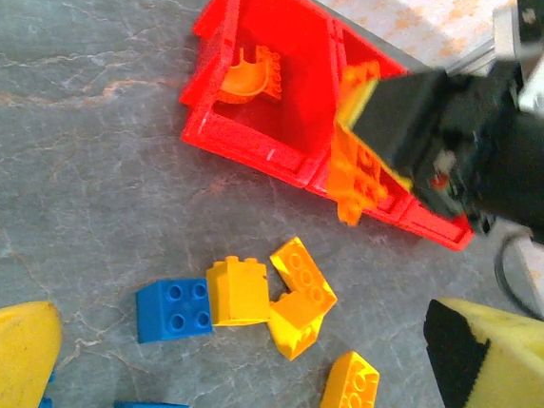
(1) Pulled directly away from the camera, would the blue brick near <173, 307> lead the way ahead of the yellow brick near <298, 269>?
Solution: No
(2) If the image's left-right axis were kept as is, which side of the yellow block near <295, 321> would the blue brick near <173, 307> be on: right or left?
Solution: Left
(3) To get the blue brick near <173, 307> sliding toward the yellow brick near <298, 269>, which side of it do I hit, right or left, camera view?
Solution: Left
